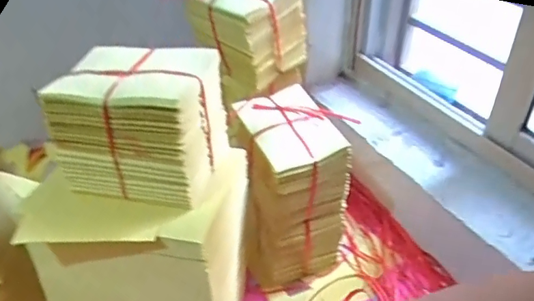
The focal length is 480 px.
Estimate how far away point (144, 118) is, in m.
0.49
